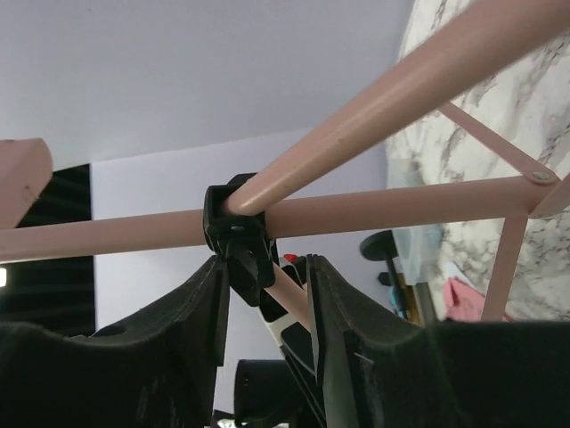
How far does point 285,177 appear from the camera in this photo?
0.116 meters

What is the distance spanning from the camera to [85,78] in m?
0.687

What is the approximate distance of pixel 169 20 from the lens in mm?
556

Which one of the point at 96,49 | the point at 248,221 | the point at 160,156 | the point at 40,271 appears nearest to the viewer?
the point at 248,221

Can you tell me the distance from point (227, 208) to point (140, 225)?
0.185ft

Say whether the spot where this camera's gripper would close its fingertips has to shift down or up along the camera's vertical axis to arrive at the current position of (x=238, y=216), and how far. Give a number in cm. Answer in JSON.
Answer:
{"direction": "up", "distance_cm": 2.0}

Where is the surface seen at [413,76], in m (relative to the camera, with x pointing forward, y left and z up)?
(0.070, -0.025, 0.028)

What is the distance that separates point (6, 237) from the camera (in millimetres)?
187

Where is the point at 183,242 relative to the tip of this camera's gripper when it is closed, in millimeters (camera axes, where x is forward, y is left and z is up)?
(27, 47, 6)

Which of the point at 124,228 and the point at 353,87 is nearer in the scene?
the point at 124,228

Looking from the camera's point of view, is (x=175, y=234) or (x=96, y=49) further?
(x=96, y=49)

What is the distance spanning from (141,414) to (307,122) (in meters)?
0.978

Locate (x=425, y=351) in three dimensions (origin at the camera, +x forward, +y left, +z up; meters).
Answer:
(0.039, -0.016, -0.015)

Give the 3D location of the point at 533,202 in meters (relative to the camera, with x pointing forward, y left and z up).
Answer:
(0.151, -0.108, 0.006)

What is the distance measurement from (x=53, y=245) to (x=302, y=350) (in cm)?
17.1

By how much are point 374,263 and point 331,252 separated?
12.0cm

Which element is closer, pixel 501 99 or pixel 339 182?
pixel 501 99

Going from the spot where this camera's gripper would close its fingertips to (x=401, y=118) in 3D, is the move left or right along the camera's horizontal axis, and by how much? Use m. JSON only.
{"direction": "right", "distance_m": 0.031}

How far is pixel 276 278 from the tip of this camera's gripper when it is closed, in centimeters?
3.0

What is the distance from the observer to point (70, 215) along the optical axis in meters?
2.407

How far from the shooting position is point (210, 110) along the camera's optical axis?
2.830 ft

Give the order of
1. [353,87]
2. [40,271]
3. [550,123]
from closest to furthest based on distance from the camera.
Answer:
[550,123], [353,87], [40,271]

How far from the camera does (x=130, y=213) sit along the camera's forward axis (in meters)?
1.092

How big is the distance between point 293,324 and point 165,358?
21.2 cm

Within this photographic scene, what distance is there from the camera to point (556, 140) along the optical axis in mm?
239

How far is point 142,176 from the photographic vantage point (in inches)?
43.29

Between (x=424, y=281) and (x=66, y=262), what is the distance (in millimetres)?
2485
